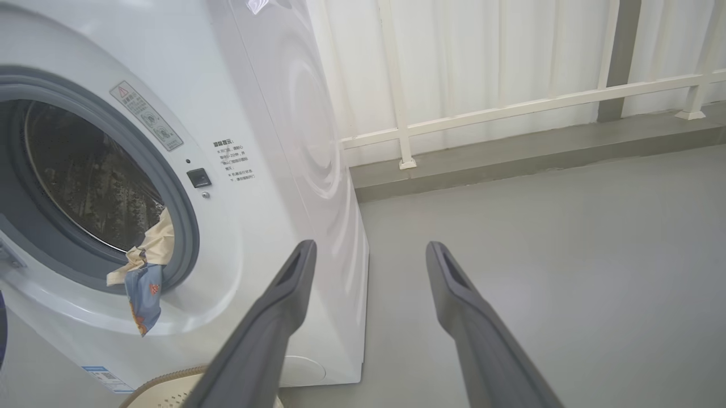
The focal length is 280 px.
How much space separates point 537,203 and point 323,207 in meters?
0.819

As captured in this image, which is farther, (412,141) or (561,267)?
(412,141)

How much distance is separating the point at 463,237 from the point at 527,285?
0.819ft

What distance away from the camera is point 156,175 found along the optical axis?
33.6 cm

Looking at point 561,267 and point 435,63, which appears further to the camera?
point 435,63

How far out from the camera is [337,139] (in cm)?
69.2

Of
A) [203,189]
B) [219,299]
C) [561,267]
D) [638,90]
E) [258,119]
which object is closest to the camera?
[258,119]

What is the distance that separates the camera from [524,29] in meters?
1.028

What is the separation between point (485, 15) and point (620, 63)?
0.564m

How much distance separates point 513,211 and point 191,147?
94.1cm

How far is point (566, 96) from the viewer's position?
1.097 meters

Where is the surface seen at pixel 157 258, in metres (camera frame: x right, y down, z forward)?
(-0.307, 0.050, 0.423)

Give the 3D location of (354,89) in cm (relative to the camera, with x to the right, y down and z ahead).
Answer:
(-2.1, -58.9, 119.9)

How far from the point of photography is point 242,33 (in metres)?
0.284

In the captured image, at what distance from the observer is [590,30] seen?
99.9cm

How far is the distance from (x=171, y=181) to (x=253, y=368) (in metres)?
0.359

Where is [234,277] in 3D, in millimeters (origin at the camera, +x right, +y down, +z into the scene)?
(-182, 76, 408)

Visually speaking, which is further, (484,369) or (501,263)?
(501,263)

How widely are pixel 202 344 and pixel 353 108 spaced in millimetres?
1075

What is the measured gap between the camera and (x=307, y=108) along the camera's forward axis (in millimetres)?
473

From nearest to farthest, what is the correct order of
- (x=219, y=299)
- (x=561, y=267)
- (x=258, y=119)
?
(x=258, y=119), (x=219, y=299), (x=561, y=267)

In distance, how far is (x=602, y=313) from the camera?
0.557 meters

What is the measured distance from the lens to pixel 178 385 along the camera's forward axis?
0.509 meters
